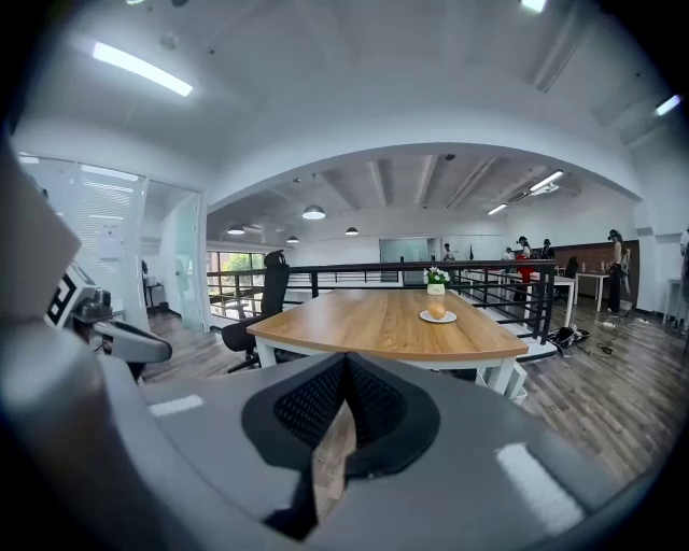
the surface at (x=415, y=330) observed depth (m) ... 0.55
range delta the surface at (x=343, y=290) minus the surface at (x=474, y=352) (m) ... 1.13
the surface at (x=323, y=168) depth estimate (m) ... 1.76
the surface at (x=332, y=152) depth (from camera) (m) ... 1.55
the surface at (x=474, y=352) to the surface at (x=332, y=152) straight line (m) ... 2.03
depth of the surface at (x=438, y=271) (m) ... 1.07
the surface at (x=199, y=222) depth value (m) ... 2.14
